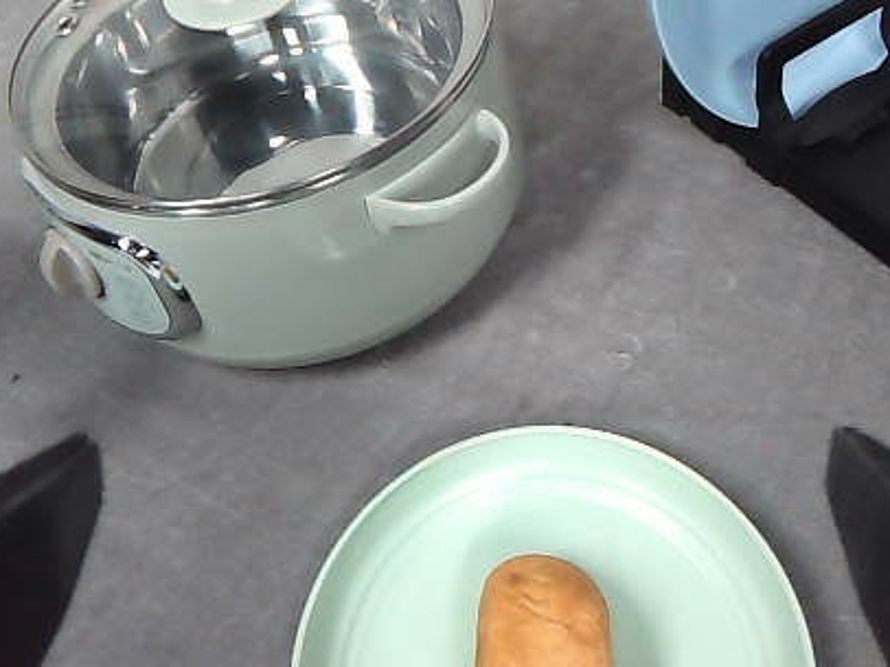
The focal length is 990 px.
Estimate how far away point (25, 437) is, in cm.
51.1
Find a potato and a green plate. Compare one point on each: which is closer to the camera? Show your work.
Potato: pixel (544, 657), depth ≈ 35.3 cm
Green plate: pixel (404, 626), depth ≈ 41.2 cm
Compare the depths: 35.3 < 41.2
Closer to the camera: potato
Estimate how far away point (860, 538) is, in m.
0.11
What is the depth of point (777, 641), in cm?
38.2
